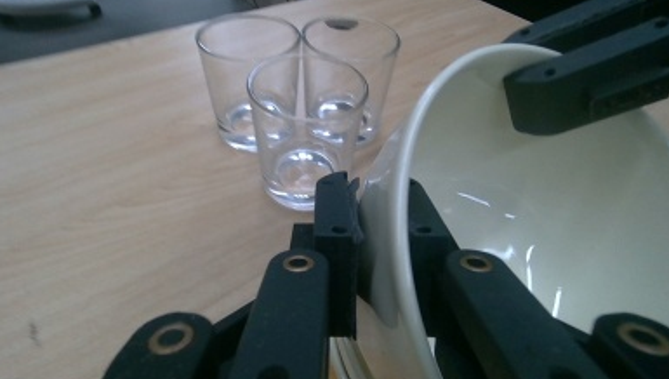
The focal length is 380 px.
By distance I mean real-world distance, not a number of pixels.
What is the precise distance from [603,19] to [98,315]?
25.6cm

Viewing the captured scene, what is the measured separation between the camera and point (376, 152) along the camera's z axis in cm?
31.9

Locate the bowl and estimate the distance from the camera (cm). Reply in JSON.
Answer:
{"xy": [551, 235], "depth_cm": 16.6}

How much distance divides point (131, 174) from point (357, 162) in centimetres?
17.4

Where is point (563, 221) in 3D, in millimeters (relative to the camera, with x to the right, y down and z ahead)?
(98, 14, 163)

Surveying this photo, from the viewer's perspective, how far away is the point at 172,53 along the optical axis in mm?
398

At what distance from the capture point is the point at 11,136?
0.294 metres

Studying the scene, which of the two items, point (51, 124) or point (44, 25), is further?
point (44, 25)

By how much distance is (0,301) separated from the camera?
0.207 m

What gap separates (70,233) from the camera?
0.240 metres

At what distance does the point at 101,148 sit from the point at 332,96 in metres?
0.188

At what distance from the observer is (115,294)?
216 millimetres

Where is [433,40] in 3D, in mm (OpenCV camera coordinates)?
(123, -185, 468)

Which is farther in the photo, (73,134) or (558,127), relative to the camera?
(73,134)

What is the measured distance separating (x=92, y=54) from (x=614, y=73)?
0.448 meters

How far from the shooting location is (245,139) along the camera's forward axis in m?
0.299

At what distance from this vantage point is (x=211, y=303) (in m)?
0.218

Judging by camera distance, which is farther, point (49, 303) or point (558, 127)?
point (49, 303)
